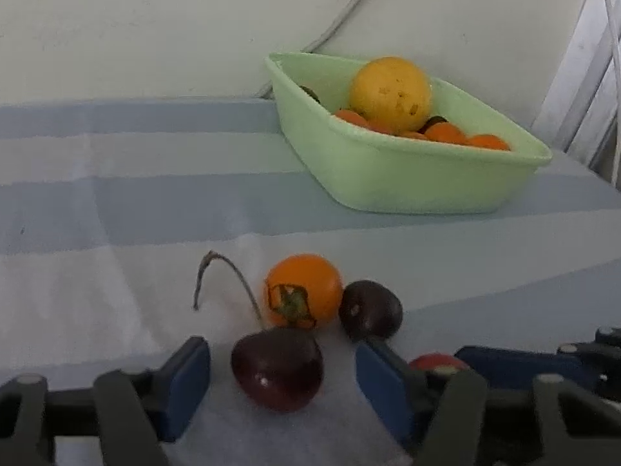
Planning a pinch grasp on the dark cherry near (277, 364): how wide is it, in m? About 0.028 m across.
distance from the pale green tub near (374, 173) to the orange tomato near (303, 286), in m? Close to 0.104 m.
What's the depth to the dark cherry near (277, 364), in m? The dark cherry near (277, 364) sits about 0.145 m away.
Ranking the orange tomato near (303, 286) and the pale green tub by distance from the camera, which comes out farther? The pale green tub, I'd say.
